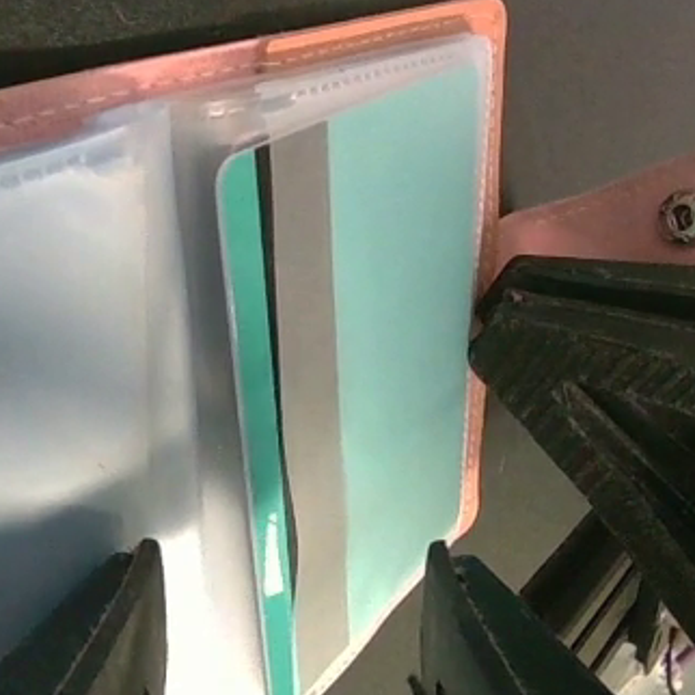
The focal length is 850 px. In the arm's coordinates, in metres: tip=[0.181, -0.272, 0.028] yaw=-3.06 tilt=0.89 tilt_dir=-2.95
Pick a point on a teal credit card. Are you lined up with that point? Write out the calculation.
Teal credit card: pixel (346, 212)
Where the gripper would land if it went straight down: (214, 552)
Gap right in the picture ~ 0.023 m
Gap up in the picture ~ 0.038 m
Picture right, in the arm's axes = (cos(yaw), sin(yaw)) = (cos(-3.06), sin(-3.06)) = (-0.997, -0.082)
Picture up, in the arm's axes = (-sin(yaw), cos(yaw)) = (0.082, -0.997)
Move = gap right * picture right + gap up * picture up = 0.023 * (-0.997, -0.082) + 0.038 * (0.082, -0.997) = (-0.020, -0.040) m
Target = tip + move = (0.181, -0.272) + (-0.020, -0.040) = (0.161, -0.312) m
Length of the move = sqrt((-0.020)**2 + (-0.040)**2) = 0.045 m
Lined up (within 0.02 m)? 0.045 >= 0.02, so no
